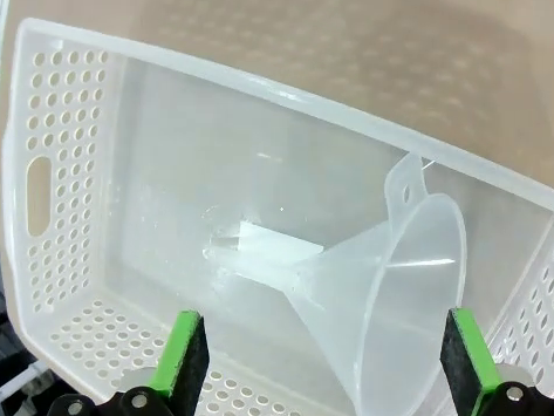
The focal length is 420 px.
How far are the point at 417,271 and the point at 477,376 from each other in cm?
11.1

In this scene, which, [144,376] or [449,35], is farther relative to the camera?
[449,35]

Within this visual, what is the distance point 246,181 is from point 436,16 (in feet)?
0.429

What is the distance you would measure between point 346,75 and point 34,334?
10.26 inches

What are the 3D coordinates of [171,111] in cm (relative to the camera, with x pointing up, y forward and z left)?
(5.6, 24.2, 6.2)

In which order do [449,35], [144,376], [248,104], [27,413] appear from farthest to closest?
[27,413]
[248,104]
[449,35]
[144,376]

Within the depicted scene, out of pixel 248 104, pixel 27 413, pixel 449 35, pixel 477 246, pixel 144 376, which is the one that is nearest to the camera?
pixel 144 376

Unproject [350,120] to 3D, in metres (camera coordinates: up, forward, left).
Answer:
(0.028, 0.133, -0.023)

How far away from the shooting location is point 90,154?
260 millimetres

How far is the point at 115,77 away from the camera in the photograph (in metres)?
0.249

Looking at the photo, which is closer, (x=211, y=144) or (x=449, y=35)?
(x=449, y=35)

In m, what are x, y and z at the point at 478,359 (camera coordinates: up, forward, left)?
(-0.042, 0.104, -0.056)

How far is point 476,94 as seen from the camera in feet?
0.571

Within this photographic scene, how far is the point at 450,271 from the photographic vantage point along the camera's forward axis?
0.661ft

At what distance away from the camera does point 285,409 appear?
261 millimetres

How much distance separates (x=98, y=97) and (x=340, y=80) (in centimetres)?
15.0

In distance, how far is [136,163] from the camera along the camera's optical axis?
0.263 m

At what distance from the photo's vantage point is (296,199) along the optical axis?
22.6 centimetres

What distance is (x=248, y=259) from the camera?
249 millimetres

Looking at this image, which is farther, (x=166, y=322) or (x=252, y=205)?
(x=166, y=322)

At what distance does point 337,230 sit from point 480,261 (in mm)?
76

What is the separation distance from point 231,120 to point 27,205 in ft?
0.438

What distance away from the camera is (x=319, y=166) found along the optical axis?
0.216m
